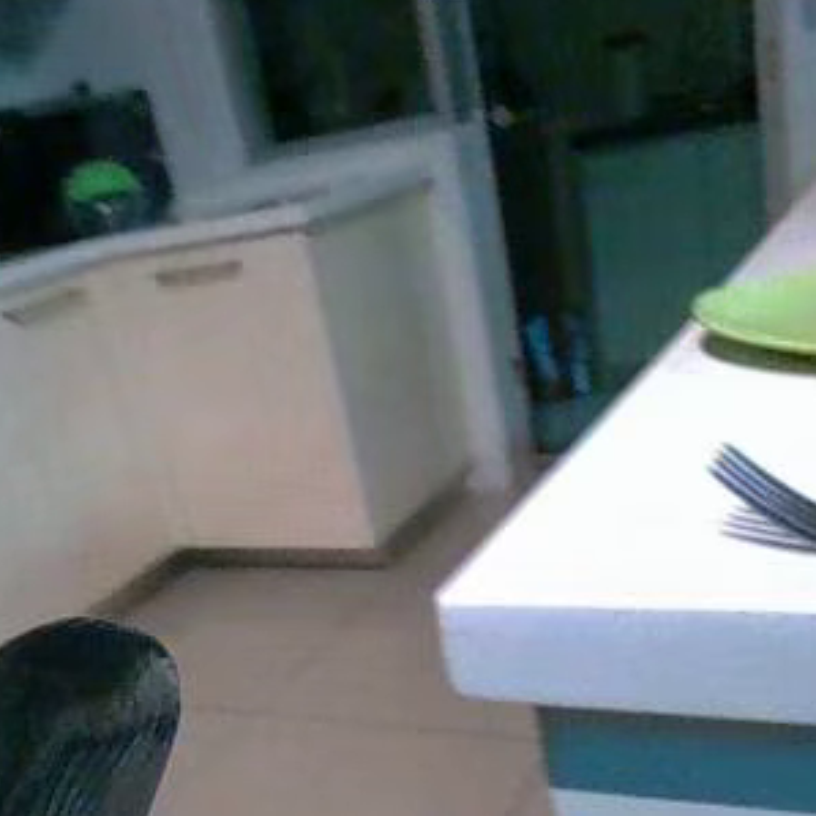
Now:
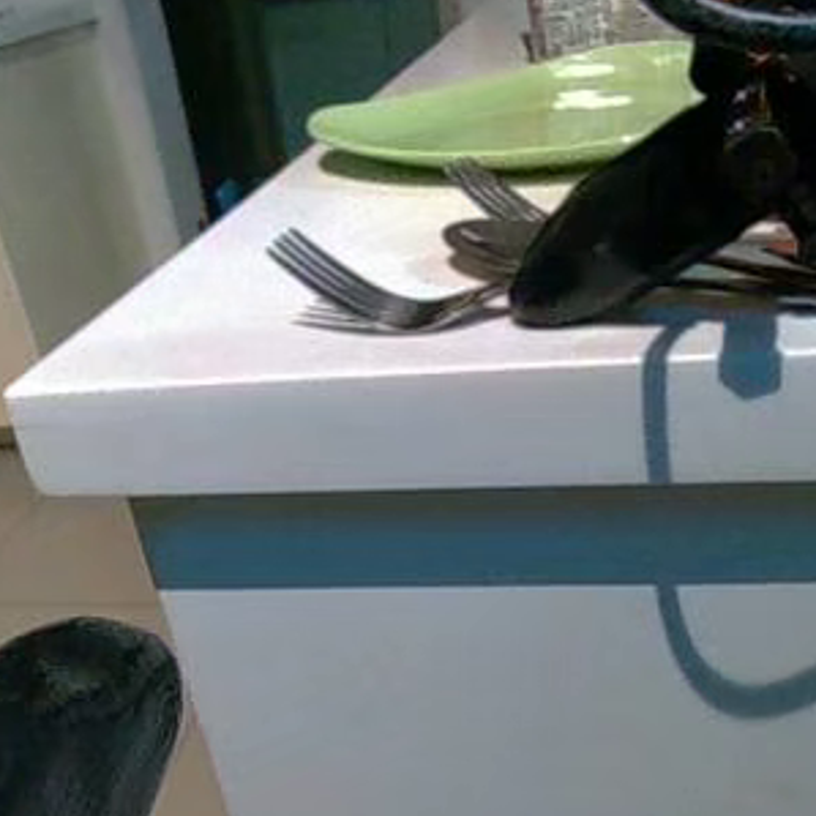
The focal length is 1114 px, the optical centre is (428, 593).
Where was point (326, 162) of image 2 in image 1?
[707, 346]
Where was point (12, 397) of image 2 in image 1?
[446, 604]
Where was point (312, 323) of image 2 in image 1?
[743, 535]
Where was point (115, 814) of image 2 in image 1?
on the gripper
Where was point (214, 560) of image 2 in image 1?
[618, 768]
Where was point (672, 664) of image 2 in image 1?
out of view
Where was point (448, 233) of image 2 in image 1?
out of view
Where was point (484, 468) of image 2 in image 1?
out of view
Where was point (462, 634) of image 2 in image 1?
out of view
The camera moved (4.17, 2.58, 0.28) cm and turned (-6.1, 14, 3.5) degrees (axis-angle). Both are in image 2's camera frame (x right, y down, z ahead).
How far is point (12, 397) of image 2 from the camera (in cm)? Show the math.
Match in image 1: (446, 604)
Lens distortion: small
Corrected for the turn = (446, 604) rotated by (6.1, -14, -3.5) degrees = (166, 491)
Shift in x = 166 - 12 = 154 px
Pixels from centre = 166 - 428 = -262 px
Depth = (focal length * move right - pixels from centre * move ahead) / shift = (1114 * 4.17 - (-262) * 0.28) / 154 = (4645.38 - (-73.36)) / 154 = 4718.74 / 154 = 30.6 cm
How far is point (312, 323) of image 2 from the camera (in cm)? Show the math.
Match in image 1: (743, 535)
Lens distortion: small
Corrected for the turn = (743, 535) rotated by (6.1, -14, -3.5) degrees = (457, 408)
Shift in x = 457 - 312 = 145 px
Pixels from centre = 457 - 428 = 29 px
Depth = (focal length * move right - pixels from centre * move ahead) / shift = (1114 * 4.17 - 29 * 0.28) / 145 = (4645.38 - 8.12) / 145 = 4637.26 / 145 = 32.0 cm
